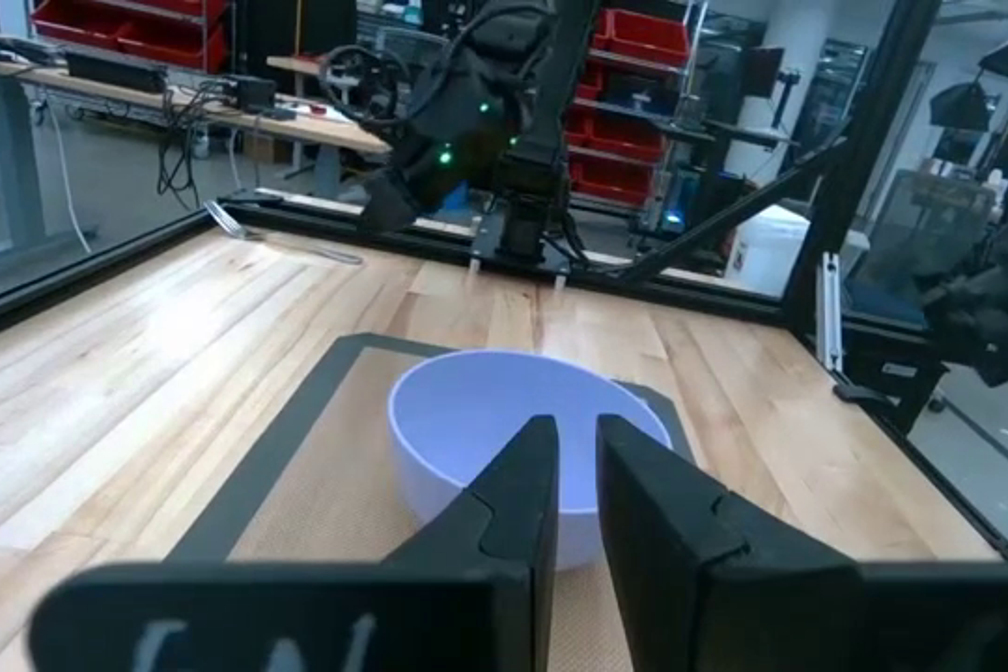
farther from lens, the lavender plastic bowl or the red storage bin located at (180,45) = The red storage bin.
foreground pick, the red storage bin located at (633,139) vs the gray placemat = The gray placemat.
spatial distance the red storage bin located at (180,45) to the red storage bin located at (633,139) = 2724 mm.
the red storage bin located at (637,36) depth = 3441 mm.
